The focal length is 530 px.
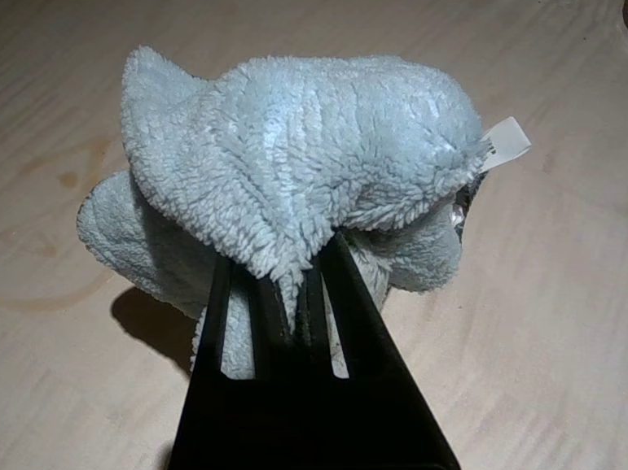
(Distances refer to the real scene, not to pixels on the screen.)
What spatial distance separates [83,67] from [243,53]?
111mm

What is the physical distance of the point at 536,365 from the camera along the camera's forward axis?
0.295m

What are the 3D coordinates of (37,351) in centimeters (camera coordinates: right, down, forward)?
(-14.9, 6.3, 26.7)

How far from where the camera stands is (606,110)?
37.0 centimetres

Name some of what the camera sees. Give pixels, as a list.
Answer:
- fluffy light-blue cloth (287, 149)
- brownish ring stain (19, 270)

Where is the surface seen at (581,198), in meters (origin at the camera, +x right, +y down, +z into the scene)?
(0.158, -0.022, 0.340)

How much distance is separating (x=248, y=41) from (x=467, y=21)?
0.516 ft

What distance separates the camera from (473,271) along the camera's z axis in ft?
1.026

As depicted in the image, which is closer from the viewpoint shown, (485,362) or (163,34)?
(485,362)

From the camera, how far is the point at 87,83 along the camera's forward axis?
340 millimetres

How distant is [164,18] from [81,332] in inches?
9.14

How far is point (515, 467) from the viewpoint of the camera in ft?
0.898

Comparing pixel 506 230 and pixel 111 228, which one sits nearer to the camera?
pixel 111 228

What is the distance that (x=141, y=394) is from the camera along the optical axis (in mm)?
264

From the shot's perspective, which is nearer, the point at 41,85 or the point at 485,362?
the point at 485,362

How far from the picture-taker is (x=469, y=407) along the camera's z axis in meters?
0.282

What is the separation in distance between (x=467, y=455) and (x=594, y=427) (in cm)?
6.7

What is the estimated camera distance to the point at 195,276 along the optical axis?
150 mm
